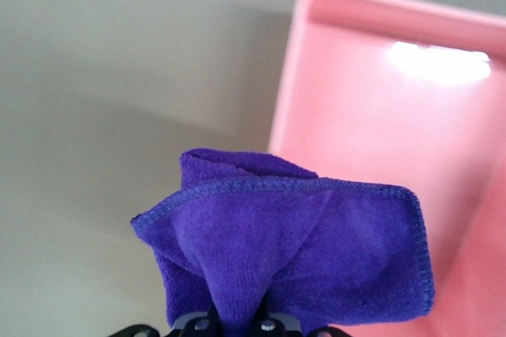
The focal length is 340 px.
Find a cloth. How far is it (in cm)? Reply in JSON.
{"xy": [252, 225], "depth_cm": 13.1}
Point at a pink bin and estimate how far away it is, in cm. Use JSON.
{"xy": [420, 96], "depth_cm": 32.7}
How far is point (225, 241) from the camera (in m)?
0.127
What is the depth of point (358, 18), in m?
0.274
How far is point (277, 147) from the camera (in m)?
0.266
